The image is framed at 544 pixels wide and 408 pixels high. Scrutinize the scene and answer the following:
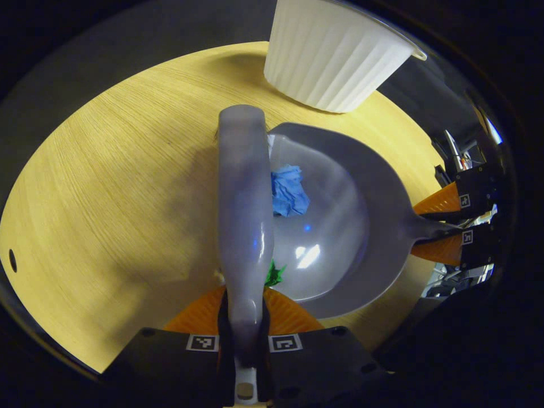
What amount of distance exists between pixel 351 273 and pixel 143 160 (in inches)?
10.96

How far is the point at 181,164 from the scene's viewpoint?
0.170m

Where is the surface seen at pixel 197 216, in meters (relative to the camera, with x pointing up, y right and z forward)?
(-0.013, -0.070, 0.161)

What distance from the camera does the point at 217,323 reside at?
7.3cm

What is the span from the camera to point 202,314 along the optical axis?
0.261 feet

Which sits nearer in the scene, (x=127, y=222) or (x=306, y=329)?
(x=306, y=329)

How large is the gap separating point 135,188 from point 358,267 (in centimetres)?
26.8

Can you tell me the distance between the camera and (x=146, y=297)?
0.408 feet

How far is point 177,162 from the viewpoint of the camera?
0.555 feet

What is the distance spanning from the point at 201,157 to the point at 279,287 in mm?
172

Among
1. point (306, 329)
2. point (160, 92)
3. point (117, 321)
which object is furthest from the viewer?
point (160, 92)

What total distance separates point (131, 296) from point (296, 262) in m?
0.177

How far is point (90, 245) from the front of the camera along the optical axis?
11.7 centimetres

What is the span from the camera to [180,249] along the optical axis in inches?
5.84

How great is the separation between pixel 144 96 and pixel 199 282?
1.006ft

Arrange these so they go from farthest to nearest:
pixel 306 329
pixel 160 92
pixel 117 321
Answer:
pixel 160 92, pixel 117 321, pixel 306 329

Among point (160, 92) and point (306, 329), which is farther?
point (160, 92)

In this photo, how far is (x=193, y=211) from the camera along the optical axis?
0.528 ft

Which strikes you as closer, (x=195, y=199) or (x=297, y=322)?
(x=297, y=322)

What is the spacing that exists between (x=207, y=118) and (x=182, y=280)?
0.696ft

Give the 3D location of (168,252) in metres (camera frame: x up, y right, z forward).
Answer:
(-0.052, -0.096, 0.144)

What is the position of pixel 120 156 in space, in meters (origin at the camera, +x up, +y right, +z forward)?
(0.067, -0.175, 0.152)

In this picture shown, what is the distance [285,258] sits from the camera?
167mm
